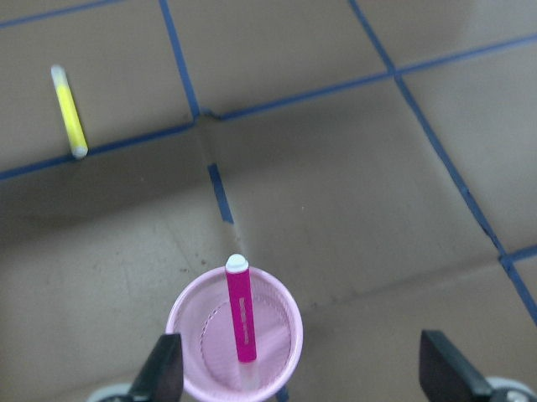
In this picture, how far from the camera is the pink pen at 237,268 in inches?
It's roughly 9.9 inches from the lens.
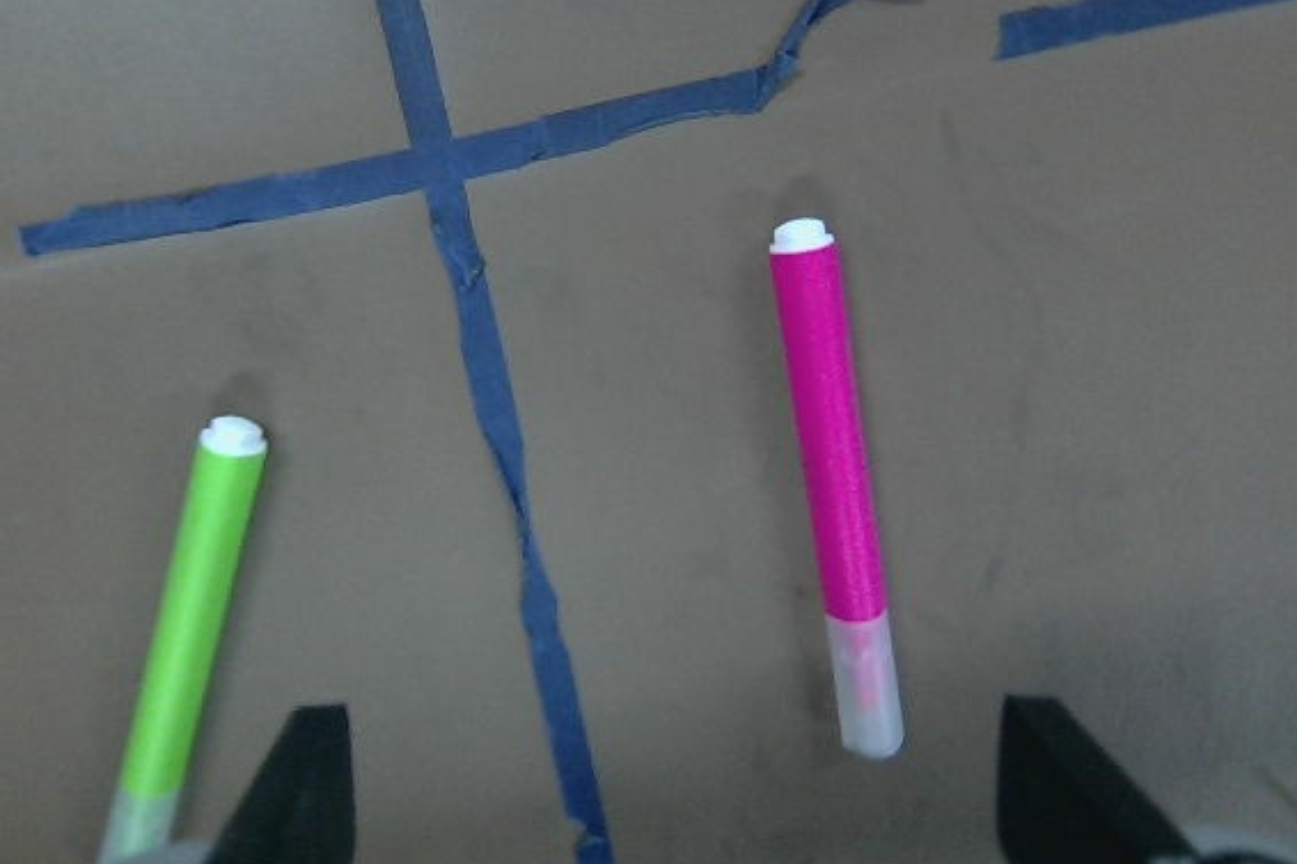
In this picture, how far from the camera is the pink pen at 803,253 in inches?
It's roughly 9.6 inches from the lens.
